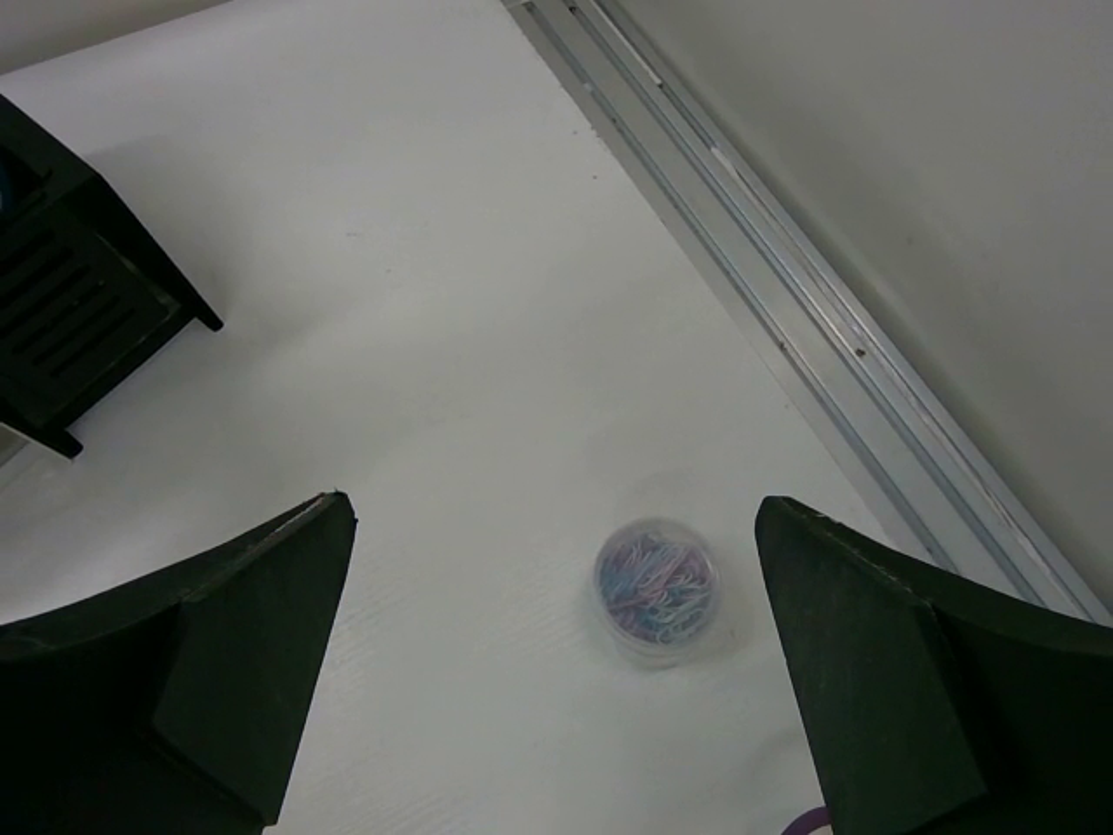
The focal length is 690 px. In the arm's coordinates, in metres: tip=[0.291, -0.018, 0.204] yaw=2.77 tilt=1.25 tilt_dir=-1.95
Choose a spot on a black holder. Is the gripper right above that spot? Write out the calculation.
Black holder: at (94, 296)
Spot straight below the gripper: (548, 616)
Error right in the image ≈ -0.221 m
Error up in the image ≈ 0.139 m
Image right, in the arm's axes = (cos(yaw), sin(yaw)) = (cos(2.77), sin(2.77)) = (-0.932, 0.363)
Image up, in the arm's axes = (-sin(yaw), cos(yaw)) = (-0.363, -0.932)
Move = error right · image right + error up · image up = -0.221 · (-0.932, 0.363) + 0.139 · (-0.363, -0.932) = (0.156, -0.210) m
Goal = tip + move = (0.291, -0.018) + (0.156, -0.210) = (0.447, -0.228) m
Distance to move = √(0.156² + (-0.210)²) = 0.262 m
Lined up (within 0.02 m)? 0.262 ≥ 0.02, so no
